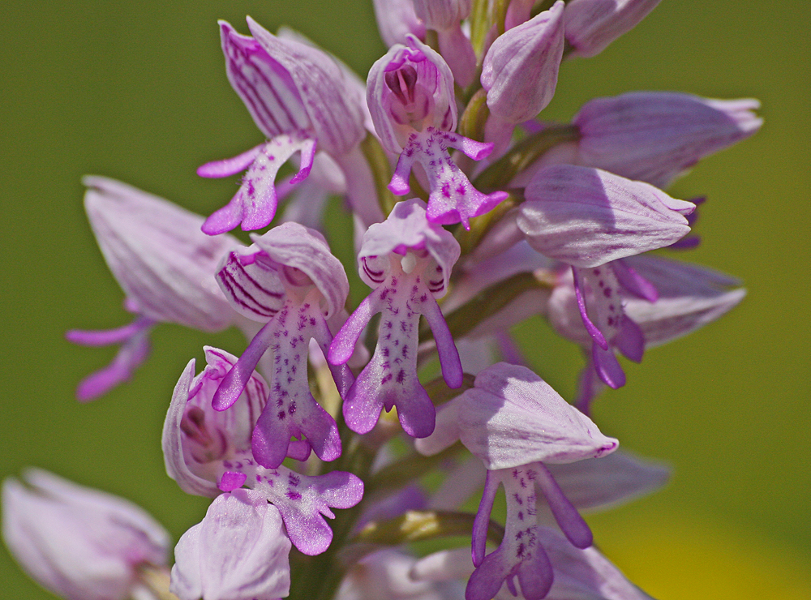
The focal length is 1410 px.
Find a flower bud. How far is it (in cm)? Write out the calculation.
Location: (660, 132)
Edges: (579, 142), (762, 121)
Span in the image = √((762 − 579)² + (142 − 121)²) = 184 px
True span ≈ 1.5 cm
Depth = focal length × true span / span in the image = 1410 × 1.5 / 184 = 11.5 cm
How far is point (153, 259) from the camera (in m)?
0.12
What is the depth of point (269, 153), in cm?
11.1
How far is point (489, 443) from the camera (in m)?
0.11
